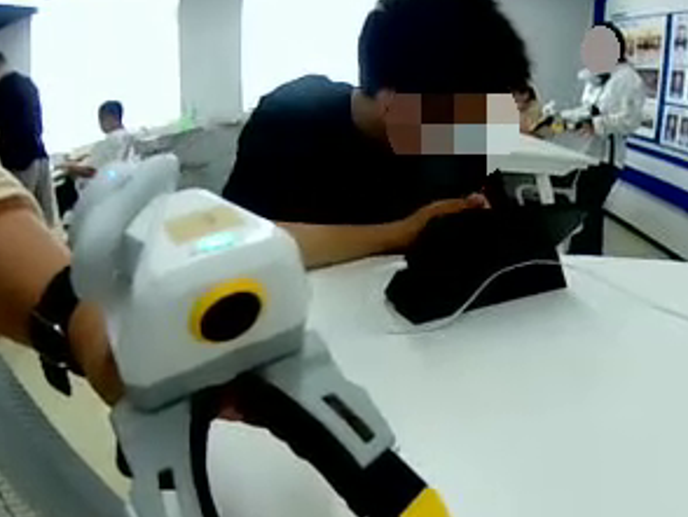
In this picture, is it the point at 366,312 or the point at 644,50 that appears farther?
the point at 644,50

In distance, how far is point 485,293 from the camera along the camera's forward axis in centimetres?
52.9

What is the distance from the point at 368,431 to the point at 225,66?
14.329 ft

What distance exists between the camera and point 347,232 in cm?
67.7

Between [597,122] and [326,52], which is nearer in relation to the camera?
[597,122]

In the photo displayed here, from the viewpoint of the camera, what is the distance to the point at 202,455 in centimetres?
17.5

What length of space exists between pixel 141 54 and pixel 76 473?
4.466m

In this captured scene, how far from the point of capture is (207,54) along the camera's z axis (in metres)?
3.992

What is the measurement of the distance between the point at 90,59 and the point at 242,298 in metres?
4.633

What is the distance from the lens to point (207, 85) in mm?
4075

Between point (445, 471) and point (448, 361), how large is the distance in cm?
14.2

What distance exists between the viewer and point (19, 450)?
0.210m

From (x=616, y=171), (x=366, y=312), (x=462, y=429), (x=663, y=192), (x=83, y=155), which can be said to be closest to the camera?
(x=462, y=429)

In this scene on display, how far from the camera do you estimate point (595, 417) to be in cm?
33.3

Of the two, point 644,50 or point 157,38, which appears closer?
point 644,50

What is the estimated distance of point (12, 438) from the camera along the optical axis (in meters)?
0.209

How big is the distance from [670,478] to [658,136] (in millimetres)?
3632

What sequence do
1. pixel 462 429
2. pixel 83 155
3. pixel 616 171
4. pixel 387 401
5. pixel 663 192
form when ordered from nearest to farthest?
pixel 462 429 → pixel 387 401 → pixel 616 171 → pixel 663 192 → pixel 83 155

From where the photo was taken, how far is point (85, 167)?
11.208ft

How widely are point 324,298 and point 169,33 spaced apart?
421.8 centimetres

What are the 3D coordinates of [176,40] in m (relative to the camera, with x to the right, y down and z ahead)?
(-1.510, -1.989, 3.910)

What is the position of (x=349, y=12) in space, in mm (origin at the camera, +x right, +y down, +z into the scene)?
(-44, -2154, 3917)

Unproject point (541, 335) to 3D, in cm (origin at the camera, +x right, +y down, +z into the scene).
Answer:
(19.7, 7.3, 46.2)
